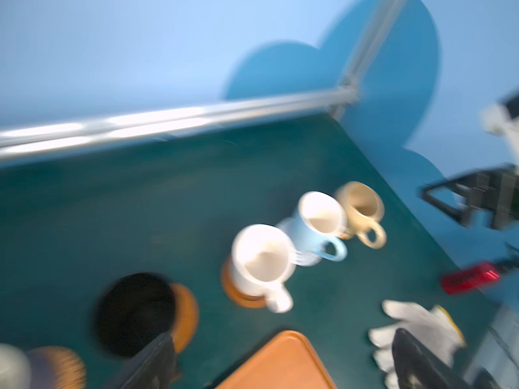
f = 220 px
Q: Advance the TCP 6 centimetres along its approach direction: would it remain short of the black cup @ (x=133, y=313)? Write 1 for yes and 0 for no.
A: 1
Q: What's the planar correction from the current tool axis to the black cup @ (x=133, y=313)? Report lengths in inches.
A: 8.3 inches to the left / 6.8 inches down
